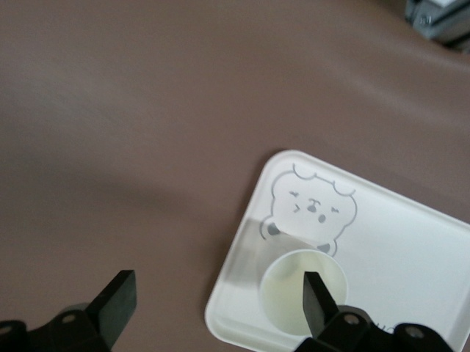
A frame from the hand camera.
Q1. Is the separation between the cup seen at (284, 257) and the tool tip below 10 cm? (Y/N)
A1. Y.

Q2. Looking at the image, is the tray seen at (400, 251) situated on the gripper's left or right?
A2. right

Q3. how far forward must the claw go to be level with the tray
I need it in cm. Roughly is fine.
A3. 16

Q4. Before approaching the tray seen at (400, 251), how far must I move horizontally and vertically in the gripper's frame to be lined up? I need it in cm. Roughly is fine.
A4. 20 right and 4 down

